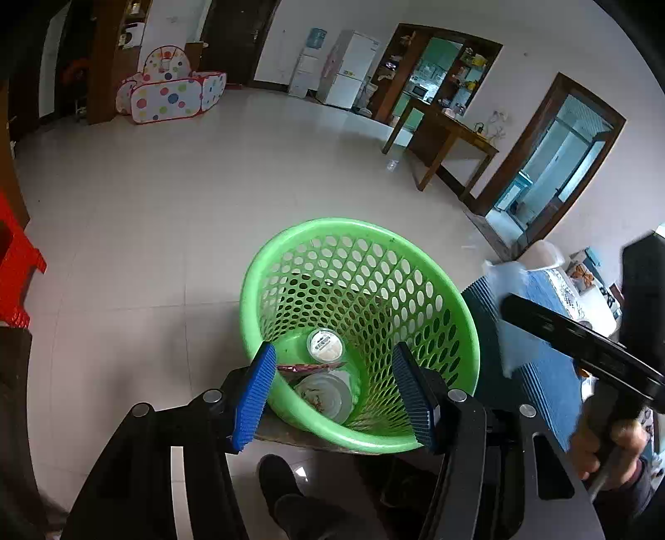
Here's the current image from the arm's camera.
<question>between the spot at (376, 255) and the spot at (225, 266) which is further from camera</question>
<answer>Between the spot at (376, 255) and the spot at (225, 266), the object deeper in the scene is the spot at (225, 266).</answer>
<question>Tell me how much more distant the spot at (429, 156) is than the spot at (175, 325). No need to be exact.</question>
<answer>The additional distance from the camera to the spot at (429, 156), beyond the spot at (175, 325), is 210 cm.</answer>
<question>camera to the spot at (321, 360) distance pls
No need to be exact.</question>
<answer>In this image, the depth of the spot at (321, 360) is roughly 42 cm.</answer>
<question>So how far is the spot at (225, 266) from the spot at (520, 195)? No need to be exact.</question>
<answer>The spot at (225, 266) and the spot at (520, 195) are 446 cm apart.</answer>
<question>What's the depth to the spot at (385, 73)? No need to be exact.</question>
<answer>In camera coordinates, the spot at (385, 73) has a depth of 335 cm.</answer>
